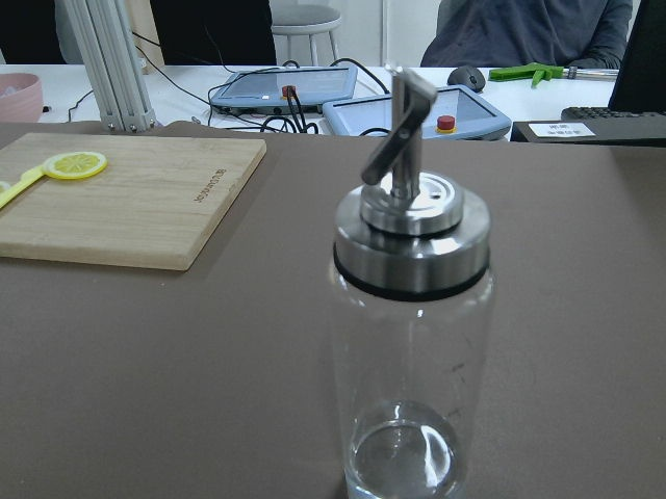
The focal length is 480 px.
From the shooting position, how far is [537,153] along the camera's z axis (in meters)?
0.555

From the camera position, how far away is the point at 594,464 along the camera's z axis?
0.829ft

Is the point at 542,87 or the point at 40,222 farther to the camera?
the point at 542,87

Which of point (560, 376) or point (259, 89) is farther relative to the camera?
point (259, 89)

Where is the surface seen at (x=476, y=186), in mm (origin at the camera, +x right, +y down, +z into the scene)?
(147, -64, 499)

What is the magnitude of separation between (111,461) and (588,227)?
1.346 ft

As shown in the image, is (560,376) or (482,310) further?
(560,376)

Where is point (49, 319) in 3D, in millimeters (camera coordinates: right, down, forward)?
(-215, 54, 363)

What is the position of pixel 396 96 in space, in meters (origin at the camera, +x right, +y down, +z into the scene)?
(0.018, -0.042, 0.134)

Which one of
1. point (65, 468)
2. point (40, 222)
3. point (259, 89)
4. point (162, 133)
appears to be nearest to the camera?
point (65, 468)

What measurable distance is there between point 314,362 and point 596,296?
0.705ft

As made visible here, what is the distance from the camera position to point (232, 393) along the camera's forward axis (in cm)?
30.1

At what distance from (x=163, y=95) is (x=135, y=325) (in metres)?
0.925

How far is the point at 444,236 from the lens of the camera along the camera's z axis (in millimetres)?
144

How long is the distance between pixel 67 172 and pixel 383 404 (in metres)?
0.472

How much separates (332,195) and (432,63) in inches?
46.15

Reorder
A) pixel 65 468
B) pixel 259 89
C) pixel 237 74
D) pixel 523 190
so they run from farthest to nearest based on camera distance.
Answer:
pixel 237 74 > pixel 259 89 > pixel 523 190 > pixel 65 468

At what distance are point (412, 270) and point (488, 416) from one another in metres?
0.177

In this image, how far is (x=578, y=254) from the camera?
39.8 centimetres

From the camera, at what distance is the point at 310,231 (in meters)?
0.444

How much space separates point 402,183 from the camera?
14.6cm

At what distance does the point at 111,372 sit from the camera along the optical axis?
1.044ft

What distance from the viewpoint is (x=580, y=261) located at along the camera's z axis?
0.390 metres
